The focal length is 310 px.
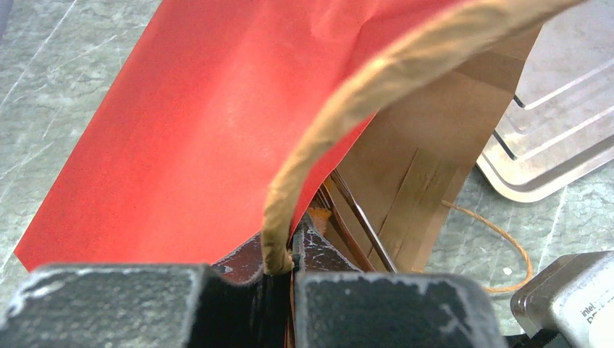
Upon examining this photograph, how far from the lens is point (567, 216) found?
31.4cm

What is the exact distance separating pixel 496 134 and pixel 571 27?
0.164 meters

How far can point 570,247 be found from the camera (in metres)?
0.307

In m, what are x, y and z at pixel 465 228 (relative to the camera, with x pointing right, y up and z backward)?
(0.163, -0.054, -0.318)

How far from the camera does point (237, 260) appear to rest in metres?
0.084

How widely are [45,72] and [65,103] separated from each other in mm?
56

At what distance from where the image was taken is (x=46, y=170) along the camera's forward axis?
1.195 feet

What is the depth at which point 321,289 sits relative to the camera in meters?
0.033

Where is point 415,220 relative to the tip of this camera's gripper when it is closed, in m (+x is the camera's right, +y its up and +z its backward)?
(0.112, -0.026, -0.155)

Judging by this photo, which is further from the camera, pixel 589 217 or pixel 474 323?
pixel 589 217

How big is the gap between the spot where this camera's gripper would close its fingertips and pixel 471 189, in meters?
0.252

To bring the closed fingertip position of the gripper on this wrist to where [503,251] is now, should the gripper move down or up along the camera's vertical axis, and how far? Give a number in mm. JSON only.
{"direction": "down", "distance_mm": 59}

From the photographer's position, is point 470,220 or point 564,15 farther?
point 564,15

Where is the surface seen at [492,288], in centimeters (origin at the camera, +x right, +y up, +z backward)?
(18.3, -11.0, -30.3)

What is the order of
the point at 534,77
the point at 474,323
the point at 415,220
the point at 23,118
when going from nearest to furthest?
the point at 474,323, the point at 415,220, the point at 534,77, the point at 23,118

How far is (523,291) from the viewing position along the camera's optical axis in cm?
12.5

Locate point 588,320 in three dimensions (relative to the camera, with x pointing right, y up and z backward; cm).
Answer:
(9.3, -4.8, -10.2)

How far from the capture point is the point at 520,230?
1.030 ft

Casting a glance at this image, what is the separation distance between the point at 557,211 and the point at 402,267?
0.173 metres

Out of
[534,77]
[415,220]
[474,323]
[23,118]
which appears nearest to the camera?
[474,323]

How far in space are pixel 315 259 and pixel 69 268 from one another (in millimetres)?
60

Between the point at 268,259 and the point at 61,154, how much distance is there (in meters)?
0.402

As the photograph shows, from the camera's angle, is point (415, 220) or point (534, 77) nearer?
point (415, 220)

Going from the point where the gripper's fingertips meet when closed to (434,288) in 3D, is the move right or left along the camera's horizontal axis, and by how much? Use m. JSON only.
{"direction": "right", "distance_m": 0.020}

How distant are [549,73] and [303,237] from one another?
1.294 feet

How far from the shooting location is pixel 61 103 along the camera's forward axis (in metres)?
0.384

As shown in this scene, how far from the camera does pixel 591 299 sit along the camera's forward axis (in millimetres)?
104
